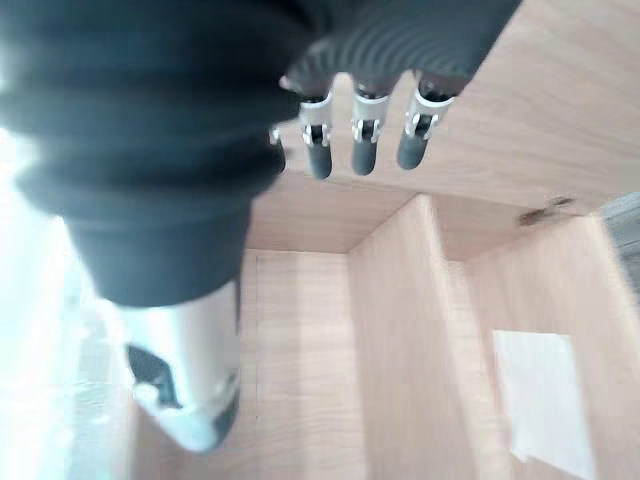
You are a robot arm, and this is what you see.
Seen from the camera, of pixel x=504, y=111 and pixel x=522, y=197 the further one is pixel x=522, y=197.
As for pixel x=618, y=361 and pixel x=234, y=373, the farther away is pixel x=618, y=361.
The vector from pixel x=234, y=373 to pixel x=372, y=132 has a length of 6.3 inches.
